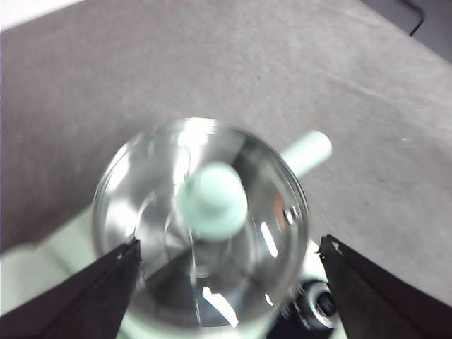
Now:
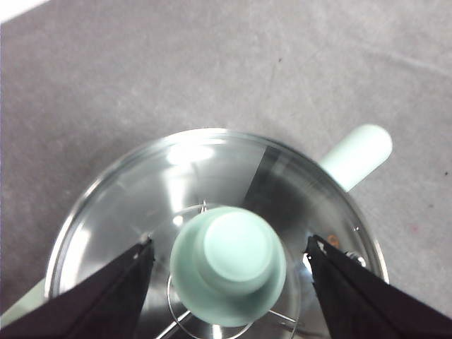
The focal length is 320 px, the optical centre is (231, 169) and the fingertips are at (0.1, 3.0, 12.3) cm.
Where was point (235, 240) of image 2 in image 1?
[218, 183]
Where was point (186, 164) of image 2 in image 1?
[183, 146]
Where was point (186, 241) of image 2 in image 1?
[186, 188]
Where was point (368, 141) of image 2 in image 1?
[314, 142]
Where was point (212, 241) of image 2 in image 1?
[205, 182]
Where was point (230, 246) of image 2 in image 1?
[215, 186]
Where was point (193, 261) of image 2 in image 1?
[191, 196]
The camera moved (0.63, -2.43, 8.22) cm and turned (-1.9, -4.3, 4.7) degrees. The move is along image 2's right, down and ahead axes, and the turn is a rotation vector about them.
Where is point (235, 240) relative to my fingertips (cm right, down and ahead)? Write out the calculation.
Same point in image 1: (218, 183)
Lens distortion: small
Corrected for the turn = (218, 183) rotated by (1.9, 4.3, -4.7) degrees = (243, 172)
Disparity in y = 172 - 240 = -68 px
Pixels from centre = 172 - 169 = 3 px
Depth = (focal length * move down - pixels from centre * move ahead) / disparity = (320 * (-2.43) - 3 * 8.22) / (-68) = (-777.6 - 24.66) / (-68) = -802.26 / (-68) = 11.8 cm
Right of the camera = (x - centre x) * depth / focal length = (235 - 231) * 11.8 / 320 = 0.1 cm
Down from the camera = (y - centre y) * depth / focal length = (240 - 169) * 11.8 / 320 = 2.6 cm
From the fingertips = (right, down, depth) - fingertips = (0.1, 2.6, 11.8) - (0.1, 3.0, 12.3) = (0.0, -0.4, -0.5) cm
Would closing now pinch that exact spot? yes
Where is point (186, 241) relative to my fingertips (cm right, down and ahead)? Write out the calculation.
Same point in image 1: (186, 188)
Lens distortion: small
Corrected for the turn = (186, 188) rotated by (1.9, 4.3, -4.7) degrees = (212, 180)
Disparity in y = 180 - 241 = -61 px
Pixels from centre = 180 - 169 = 11 px
Depth = (focal length * move down - pixels from centre * move ahead) / disparity = (320 * (-2.43) - 11 * 8.22) / (-61) = (-777.6 - 90.42) / (-61) = -868.02 / (-61) = 14.2 cm
Right of the camera = (x - centre x) * depth / focal length = (186 - 231) * 14.2 / 320 = -2.0 cm
Down from the camera = (y - centre y) * depth / focal length = (241 - 169) * 14.2 / 320 = 3.2 cm
From the fingertips = (right, down, depth) - fingertips = (-2.0, 3.2, 14.2) - (0.1, 3.0, 12.3) = (-2.1, 0.2, 1.9) cm
Would closing now pinch that exact spot? no
